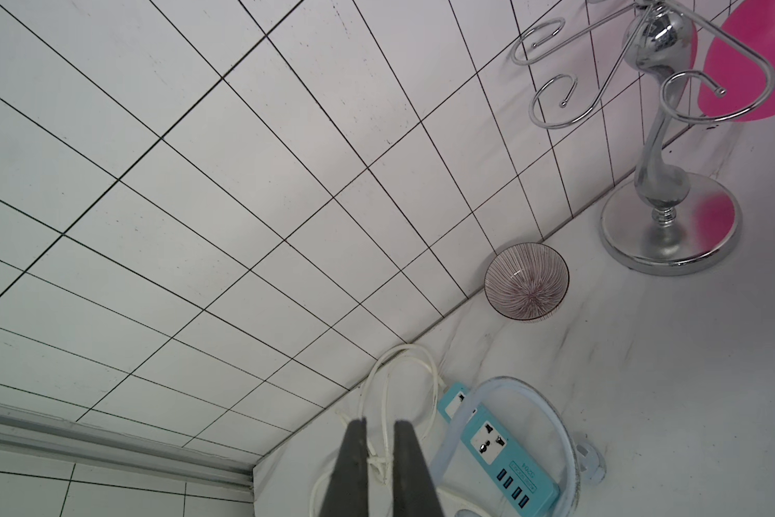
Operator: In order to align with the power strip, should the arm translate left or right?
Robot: right
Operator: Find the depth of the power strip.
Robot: 38.1 centimeters
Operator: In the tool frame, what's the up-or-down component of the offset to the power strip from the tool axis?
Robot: 30.5 centimeters down
